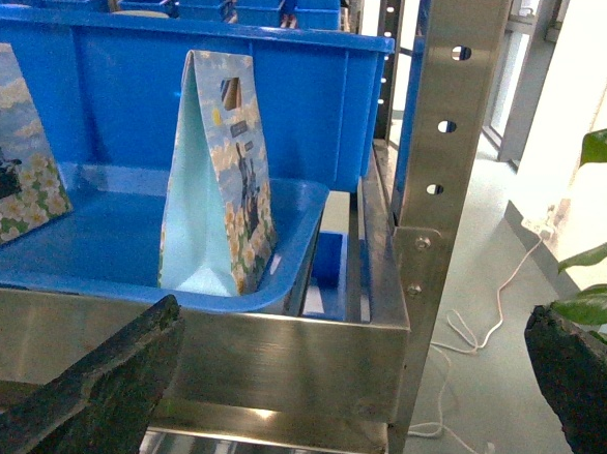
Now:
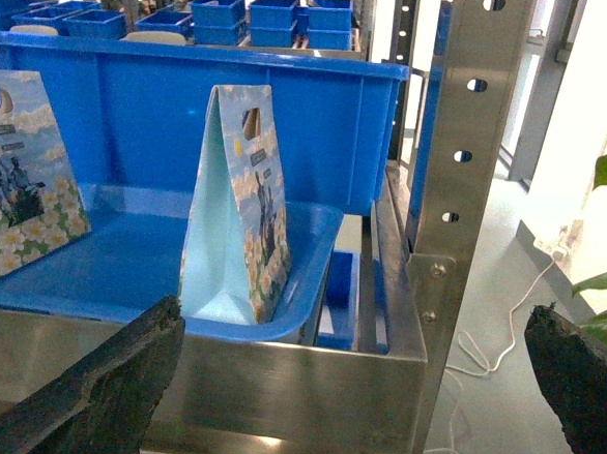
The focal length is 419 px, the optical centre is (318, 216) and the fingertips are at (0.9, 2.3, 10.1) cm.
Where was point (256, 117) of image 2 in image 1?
[236, 88]
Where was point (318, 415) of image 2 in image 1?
[305, 385]
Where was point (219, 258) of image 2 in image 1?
[199, 230]
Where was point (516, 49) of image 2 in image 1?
[500, 13]
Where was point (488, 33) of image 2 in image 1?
out of view
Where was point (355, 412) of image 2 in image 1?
[341, 381]
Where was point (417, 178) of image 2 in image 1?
[402, 151]
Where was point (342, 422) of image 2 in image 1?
[328, 392]
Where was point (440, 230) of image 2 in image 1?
[425, 202]
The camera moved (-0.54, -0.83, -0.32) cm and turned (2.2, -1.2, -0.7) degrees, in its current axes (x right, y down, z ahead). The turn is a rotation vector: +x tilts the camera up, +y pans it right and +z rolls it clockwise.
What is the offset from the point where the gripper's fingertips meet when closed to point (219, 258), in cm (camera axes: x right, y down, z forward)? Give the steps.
Match in image 1: (199, 230)
Lens distortion: small
Corrected for the turn = (199, 230) rotated by (-2.2, 1.2, 0.7) degrees = (208, 245)
Parallax in y = 245 - 258 = -13 px
Pixels from centre = 245 - 216 = 29 px
Depth = (focal length * move down - pixels from centre * move ahead) / parallax = (419 * (-0.83) - 29 * (-0.32)) / (-13) = (-347.77 - (-9.28)) / (-13) = -338.49 / (-13) = 26.0 cm
Right of the camera = (x - centre x) * depth / focal length = (219 - 318) * 26.0 / 419 = -6.1 cm
Down from the camera = (y - centre y) * depth / focal length = (258 - 216) * 26.0 / 419 = 2.6 cm
Offset = (right, down, depth) - fingertips = (-6.1, 2.6, 26.0) - (0.9, 2.3, 10.1) = (-7.0, 0.3, 15.9) cm
Would the fingertips close on that exact spot? no
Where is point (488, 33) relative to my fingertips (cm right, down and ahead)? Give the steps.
Match in image 1: out of view, so can't triangulate
Depth by eye: about 26.6 cm
Right of the camera = (x - centre x) * depth / focal length = (488 - 318) * 26.6 / 419 = 10.8 cm
Down from the camera = (y - centre y) * depth / focal length = (33 - 216) * 26.6 / 419 = -11.6 cm
Offset = (right, down, depth) - fingertips = (10.8, -11.6, 26.6) - (0.9, 2.3, 10.1) = (9.9, -13.9, 16.5) cm
Would the fingertips close on that exact spot? no
